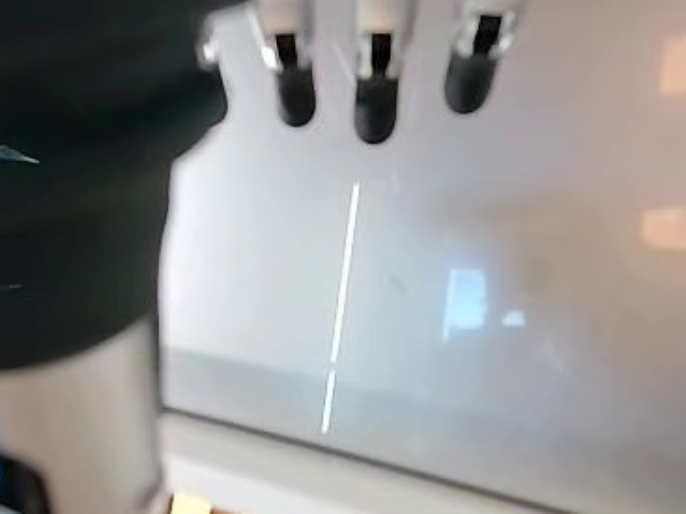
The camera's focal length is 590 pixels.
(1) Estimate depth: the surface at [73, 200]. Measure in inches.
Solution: I'd estimate 2.1 in.
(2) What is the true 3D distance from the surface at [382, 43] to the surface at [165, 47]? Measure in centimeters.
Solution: About 13.1 cm apart.
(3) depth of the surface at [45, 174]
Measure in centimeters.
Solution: Its depth is about 5.1 cm.
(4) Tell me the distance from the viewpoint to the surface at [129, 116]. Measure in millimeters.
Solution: Roughly 53 mm.
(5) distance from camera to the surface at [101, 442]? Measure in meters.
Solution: Around 0.072 m.
